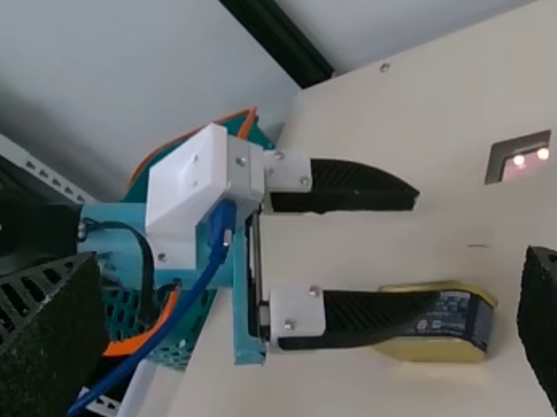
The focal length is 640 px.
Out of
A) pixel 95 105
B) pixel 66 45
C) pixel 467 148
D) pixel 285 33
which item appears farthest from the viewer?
pixel 95 105

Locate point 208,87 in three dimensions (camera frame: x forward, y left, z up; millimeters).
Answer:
(1126, 116, 203)

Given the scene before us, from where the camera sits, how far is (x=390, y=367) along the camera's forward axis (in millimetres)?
548

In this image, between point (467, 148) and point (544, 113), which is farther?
point (467, 148)

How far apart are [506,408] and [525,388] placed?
0.068 feet

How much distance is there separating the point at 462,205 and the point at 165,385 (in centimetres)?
61.5

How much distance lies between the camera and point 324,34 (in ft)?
3.033

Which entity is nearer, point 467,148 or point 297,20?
point 467,148

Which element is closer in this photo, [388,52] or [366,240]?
[366,240]

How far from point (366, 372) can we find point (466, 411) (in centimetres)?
11.6

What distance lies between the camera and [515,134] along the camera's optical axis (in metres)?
0.607

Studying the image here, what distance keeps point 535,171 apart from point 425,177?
127 millimetres

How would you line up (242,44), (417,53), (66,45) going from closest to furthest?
(417,53)
(242,44)
(66,45)

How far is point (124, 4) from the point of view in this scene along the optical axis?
3.363 feet

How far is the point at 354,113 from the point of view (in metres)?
0.826

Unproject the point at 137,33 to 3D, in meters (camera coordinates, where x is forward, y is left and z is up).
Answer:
(1.072, 0.221, 0.277)

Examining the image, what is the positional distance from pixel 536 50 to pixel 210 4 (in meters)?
0.495

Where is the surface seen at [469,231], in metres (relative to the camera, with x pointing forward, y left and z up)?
(0.577, -0.178, -0.021)

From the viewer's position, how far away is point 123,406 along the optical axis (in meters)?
1.316

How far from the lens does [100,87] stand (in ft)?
4.076

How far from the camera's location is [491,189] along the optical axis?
587mm

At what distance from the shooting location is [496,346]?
1.589ft

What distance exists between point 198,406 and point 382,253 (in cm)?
27.2
